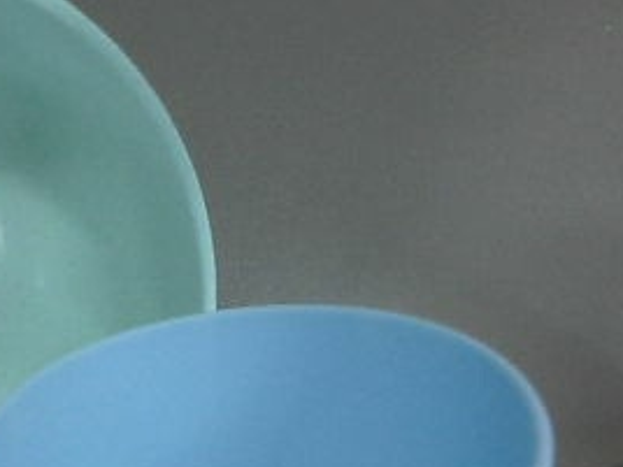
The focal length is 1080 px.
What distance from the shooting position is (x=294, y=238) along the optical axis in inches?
10.38

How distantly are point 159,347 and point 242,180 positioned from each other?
88 millimetres

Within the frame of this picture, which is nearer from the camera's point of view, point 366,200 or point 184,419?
point 184,419

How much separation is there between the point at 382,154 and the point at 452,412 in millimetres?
85

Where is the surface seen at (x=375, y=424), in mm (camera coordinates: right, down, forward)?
(10, 31, 184)

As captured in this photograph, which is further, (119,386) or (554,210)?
(554,210)

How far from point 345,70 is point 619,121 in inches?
3.51

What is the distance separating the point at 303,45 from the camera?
0.820 feet

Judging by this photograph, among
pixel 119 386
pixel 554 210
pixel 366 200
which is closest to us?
pixel 119 386

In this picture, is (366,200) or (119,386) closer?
(119,386)

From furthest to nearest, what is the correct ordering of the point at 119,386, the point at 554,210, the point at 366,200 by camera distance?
the point at 554,210 > the point at 366,200 > the point at 119,386

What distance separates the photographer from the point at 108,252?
22.5 cm

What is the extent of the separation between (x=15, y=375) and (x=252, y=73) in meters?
0.085

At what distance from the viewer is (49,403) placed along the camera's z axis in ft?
0.535

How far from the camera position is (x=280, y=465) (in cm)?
17.7

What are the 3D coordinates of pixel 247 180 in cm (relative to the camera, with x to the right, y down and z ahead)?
(-1.5, -1.2, 25.3)

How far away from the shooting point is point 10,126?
21.0 centimetres

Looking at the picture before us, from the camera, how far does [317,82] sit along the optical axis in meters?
0.255

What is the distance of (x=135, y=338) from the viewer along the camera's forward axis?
169 mm

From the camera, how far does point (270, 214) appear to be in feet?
0.850

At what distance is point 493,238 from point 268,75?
0.083 metres

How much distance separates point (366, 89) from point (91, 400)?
122mm

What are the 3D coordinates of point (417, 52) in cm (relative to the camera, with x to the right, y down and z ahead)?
(2.6, -4.4, 26.6)
